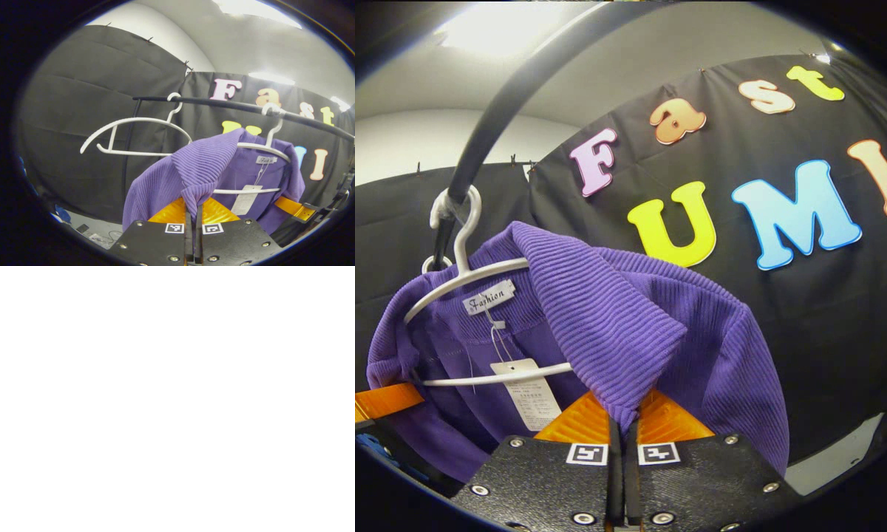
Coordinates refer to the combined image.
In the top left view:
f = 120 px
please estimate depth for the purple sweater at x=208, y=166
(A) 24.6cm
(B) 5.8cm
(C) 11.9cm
(C)
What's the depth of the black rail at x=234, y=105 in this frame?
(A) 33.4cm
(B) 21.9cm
(B)
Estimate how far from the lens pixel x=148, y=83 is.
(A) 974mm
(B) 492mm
(A)
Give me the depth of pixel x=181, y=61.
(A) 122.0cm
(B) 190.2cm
(A)
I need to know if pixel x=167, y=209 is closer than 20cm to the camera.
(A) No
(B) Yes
(B)
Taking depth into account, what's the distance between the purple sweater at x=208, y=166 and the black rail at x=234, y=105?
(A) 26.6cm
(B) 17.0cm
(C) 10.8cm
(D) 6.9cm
(B)
